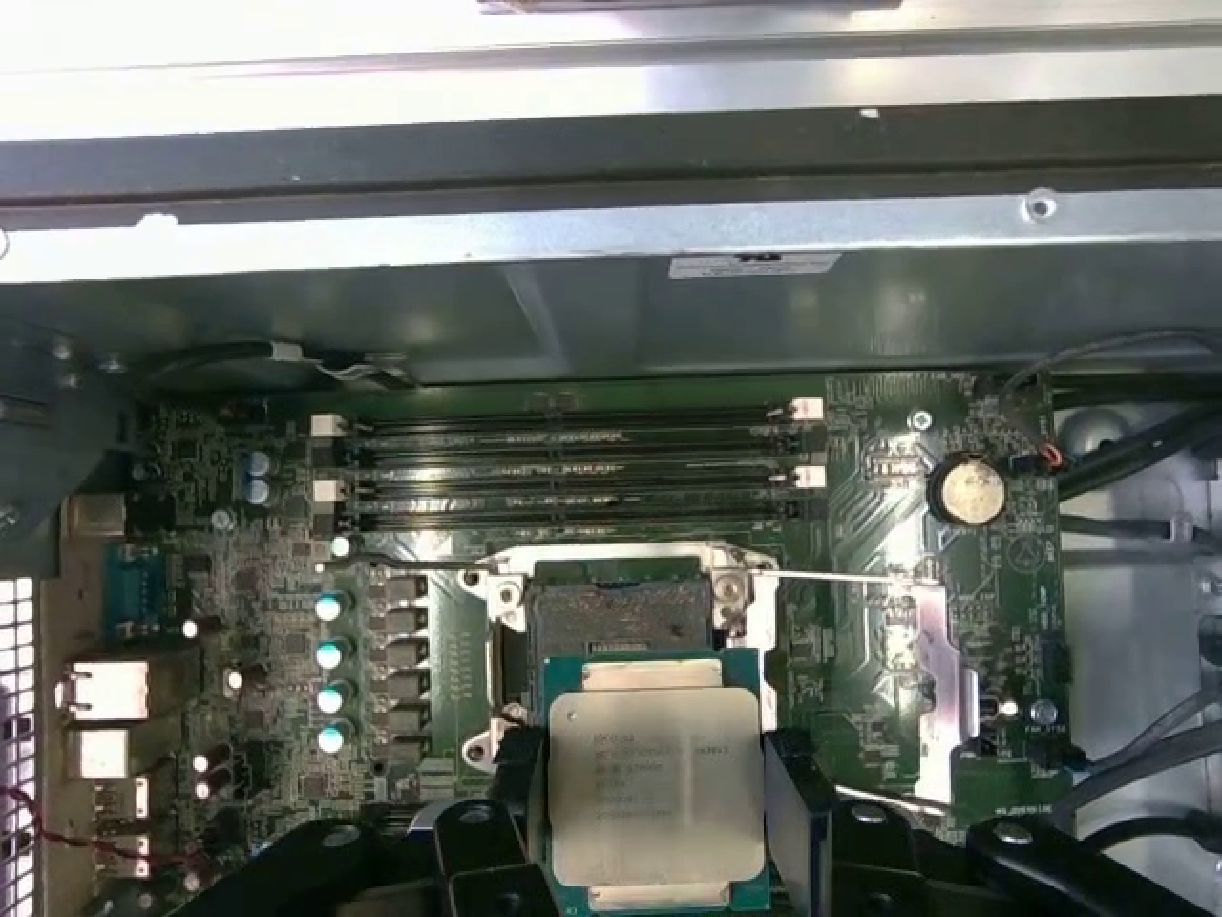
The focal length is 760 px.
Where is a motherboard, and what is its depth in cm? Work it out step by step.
Location: (312, 539)
Endpoints: (105, 637), (1060, 597)
Apparent size = √((1060 - 105)² + (637 - 597)²) = 956 px
Physical size ≈ 30.2 cm
Depth = focal length · physical size / apparent size = 760 · 30.2 / 956 = 24.0 cm
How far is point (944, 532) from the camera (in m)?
0.241
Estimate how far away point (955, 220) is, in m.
0.097
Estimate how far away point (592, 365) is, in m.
0.228
